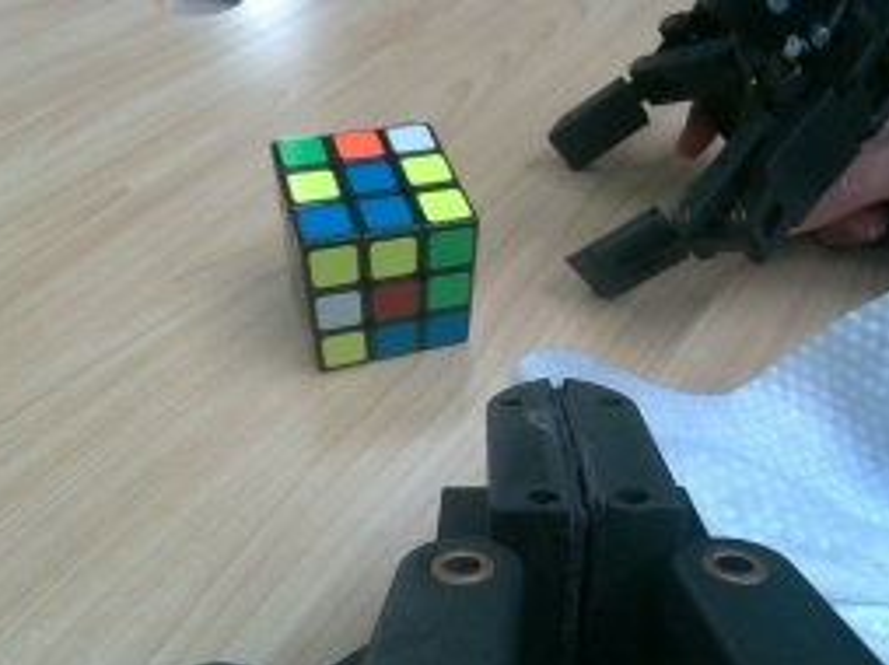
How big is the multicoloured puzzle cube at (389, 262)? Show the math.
True span ≈ 7.5 cm
Edges: (363, 131), (407, 350)
Apparent span = √((407 − 363)² + (350 − 131)²) = 223 px
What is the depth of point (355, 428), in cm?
25.4
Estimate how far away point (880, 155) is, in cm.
26.5
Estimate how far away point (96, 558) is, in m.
0.221
